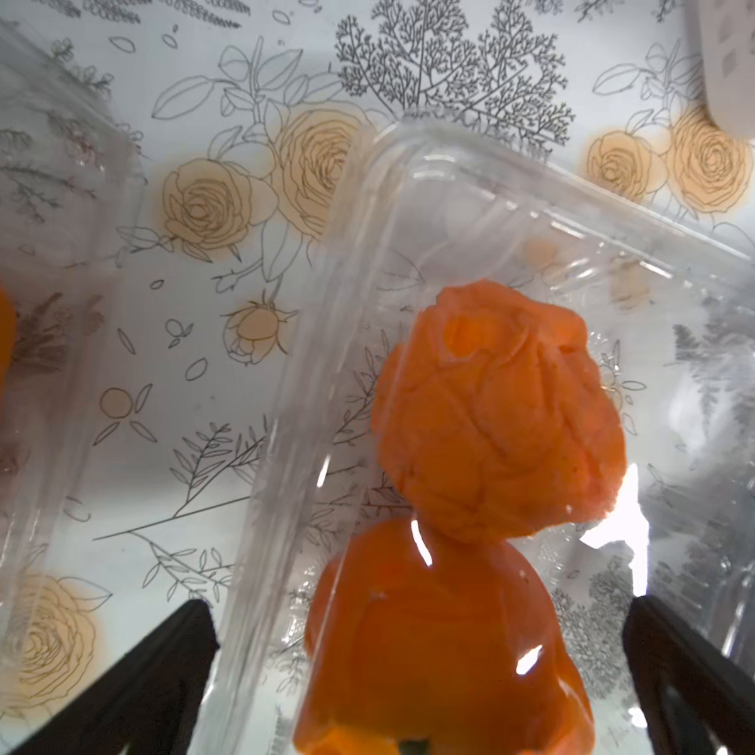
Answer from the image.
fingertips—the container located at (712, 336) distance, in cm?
15.7 centimetres
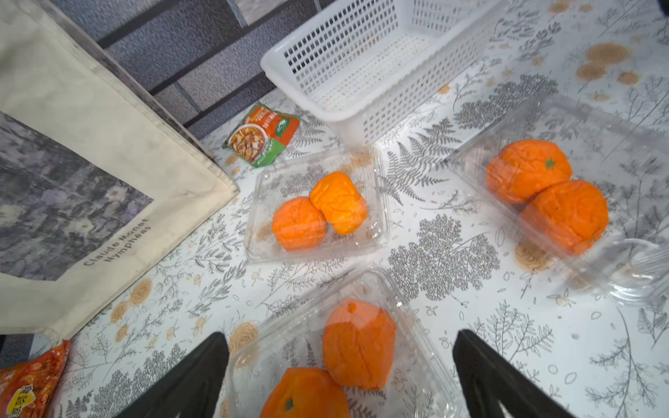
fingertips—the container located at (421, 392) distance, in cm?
17.3 centimetres
